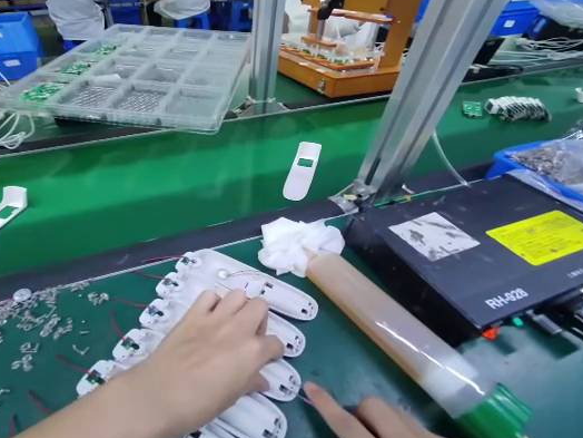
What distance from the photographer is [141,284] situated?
0.369m

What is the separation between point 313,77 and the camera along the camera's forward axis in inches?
29.48

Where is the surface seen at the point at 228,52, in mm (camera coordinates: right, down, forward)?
(-130, -487, 673)

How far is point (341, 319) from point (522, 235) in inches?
8.60

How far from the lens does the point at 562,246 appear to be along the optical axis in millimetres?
426

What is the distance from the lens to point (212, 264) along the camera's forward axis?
1.286 ft

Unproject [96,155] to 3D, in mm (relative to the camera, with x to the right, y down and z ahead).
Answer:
(-427, -172, 678)

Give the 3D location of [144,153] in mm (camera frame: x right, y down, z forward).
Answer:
(-325, -184, 705)

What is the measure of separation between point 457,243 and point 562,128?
59.3cm

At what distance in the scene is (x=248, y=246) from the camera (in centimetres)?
42.9

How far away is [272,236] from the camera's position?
428 millimetres

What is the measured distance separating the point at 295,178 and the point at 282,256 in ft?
0.618

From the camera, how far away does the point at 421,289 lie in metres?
0.379

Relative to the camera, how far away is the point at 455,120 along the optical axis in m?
0.772

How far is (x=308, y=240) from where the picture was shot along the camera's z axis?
0.426m
